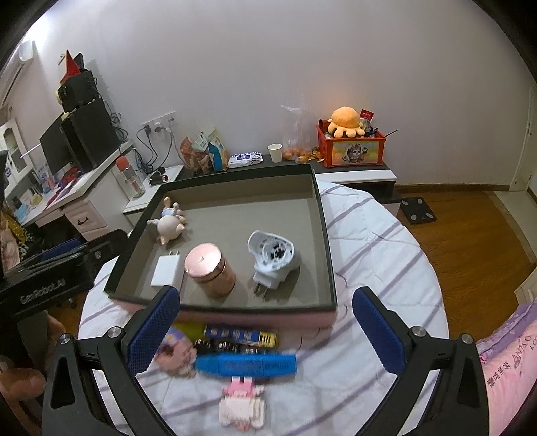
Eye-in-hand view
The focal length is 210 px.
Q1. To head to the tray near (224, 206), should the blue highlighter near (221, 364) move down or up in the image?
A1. up

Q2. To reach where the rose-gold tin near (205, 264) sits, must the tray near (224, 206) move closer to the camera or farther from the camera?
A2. closer

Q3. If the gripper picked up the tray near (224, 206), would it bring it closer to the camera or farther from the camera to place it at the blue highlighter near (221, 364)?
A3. closer

